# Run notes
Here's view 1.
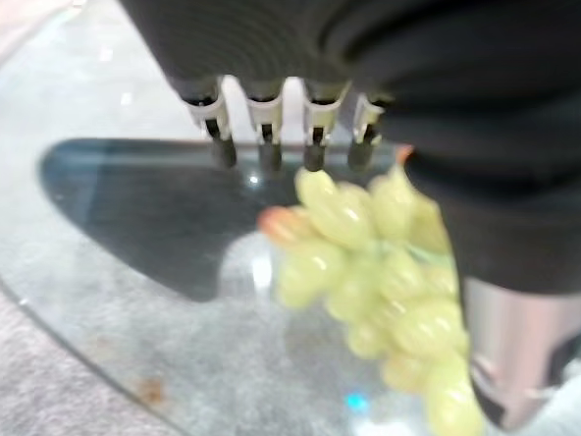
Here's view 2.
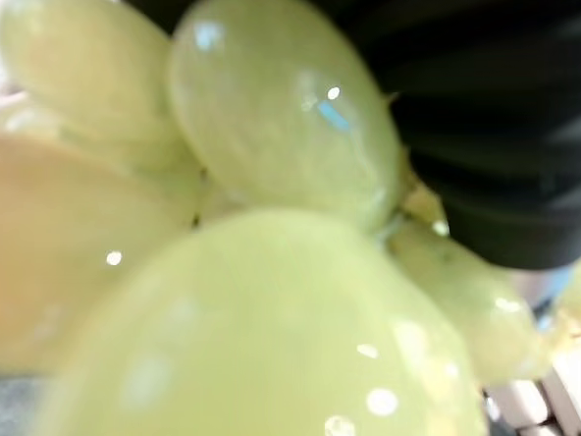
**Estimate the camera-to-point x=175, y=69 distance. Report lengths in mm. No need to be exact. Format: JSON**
{"value_mm": 67}

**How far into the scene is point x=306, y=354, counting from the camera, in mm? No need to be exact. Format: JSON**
{"value_mm": 58}

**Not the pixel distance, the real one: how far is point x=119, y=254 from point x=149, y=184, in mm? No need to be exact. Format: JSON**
{"value_mm": 18}

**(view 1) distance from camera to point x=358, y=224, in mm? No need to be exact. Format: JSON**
{"value_mm": 143}

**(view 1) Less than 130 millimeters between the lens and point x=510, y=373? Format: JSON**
{"value": true}

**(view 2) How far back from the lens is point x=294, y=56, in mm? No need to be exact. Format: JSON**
{"value_mm": 63}

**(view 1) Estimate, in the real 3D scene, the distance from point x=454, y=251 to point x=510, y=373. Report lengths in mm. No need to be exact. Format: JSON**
{"value_mm": 39}

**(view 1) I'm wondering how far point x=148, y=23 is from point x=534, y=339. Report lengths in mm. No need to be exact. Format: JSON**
{"value_mm": 100}

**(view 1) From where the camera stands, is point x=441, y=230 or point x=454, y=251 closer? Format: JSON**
{"value": "point x=454, y=251"}

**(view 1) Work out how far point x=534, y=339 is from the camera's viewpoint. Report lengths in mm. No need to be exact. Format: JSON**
{"value_mm": 66}

